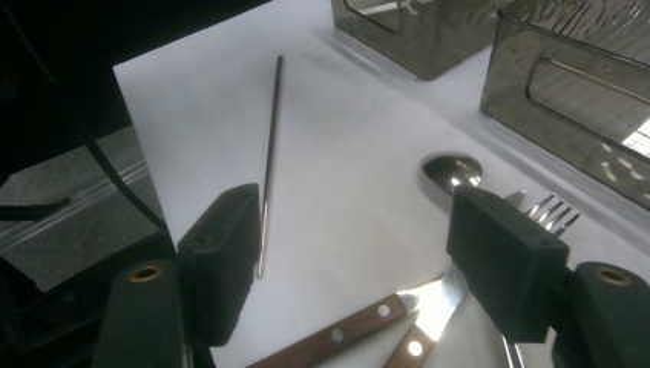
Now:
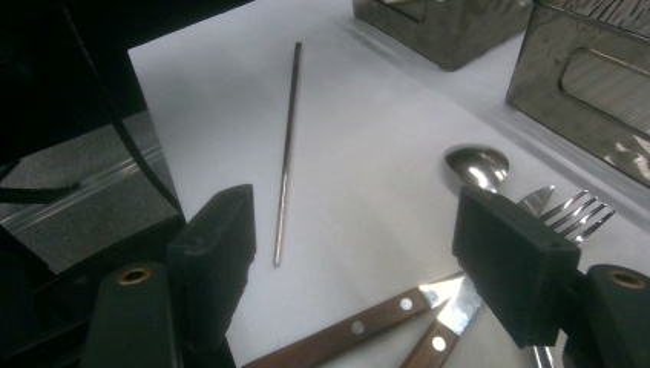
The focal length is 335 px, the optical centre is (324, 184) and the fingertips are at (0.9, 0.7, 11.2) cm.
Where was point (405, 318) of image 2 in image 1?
[383, 324]
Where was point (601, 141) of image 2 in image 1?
[569, 146]
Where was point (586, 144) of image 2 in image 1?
[555, 149]
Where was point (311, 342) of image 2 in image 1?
[293, 351]
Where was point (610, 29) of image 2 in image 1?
[569, 42]
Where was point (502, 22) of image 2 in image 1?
[475, 33]
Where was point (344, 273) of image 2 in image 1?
[326, 282]
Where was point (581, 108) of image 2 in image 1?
[549, 114]
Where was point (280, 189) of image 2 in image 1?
[263, 202]
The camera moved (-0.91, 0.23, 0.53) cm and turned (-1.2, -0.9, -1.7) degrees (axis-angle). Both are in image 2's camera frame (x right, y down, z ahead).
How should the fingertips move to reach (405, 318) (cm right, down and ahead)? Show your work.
Same point in image 1: (383, 324)
Lens distortion: small
Without the rotation = (383, 324) rotated by (1.2, 0.9, 1.7) degrees = (384, 318)
Shift in x = 384 - 405 = -21 px
Pixels from centre = 384 - 324 = 60 px
Depth = (focal length * move right - pixels from centre * move ahead) / shift = (335 * (-0.91) - 60 * 0.53) / (-21) = (-304.85 - 31.8) / (-21) = -336.65 / (-21) = 16.0 cm
Right of the camera = (x - centre x) * depth / focal length = (405 - 324) * 16.0 / 335 = 3.9 cm
Down from the camera = (y - centre y) * depth / focal length = (318 - 184) * 16.0 / 335 = 6.4 cm
Offset = (right, down, depth) - fingertips = (3.9, 6.4, 16.0) - (0.9, 0.7, 11.2) = (3.0, 5.7, 4.8) cm
Between the fingers? no
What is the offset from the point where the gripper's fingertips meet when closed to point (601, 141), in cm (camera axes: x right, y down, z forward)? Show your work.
Same point in image 1: (569, 146)
Lens distortion: small
Without the rotation = (569, 146) rotated by (1.2, 0.9, 1.7) degrees = (579, 146)
Shift in x = 579 - 601 = -22 px
Pixels from centre = 579 - 324 = 255 px
Depth = (focal length * move right - pixels from centre * move ahead) / shift = (335 * (-0.91) - 255 * 0.53) / (-22) = (-304.85 - 135.15) / (-22) = -440 / (-22) = 20.0 cm
Right of the camera ≈ 16.8 cm
Down from the camera ≈ -2.6 cm
Offset = (right, down, depth) - fingertips = (16.8, -2.6, 20.0) - (0.9, 0.7, 11.2) = (15.9, -3.3, 8.8) cm
Between the fingers? no
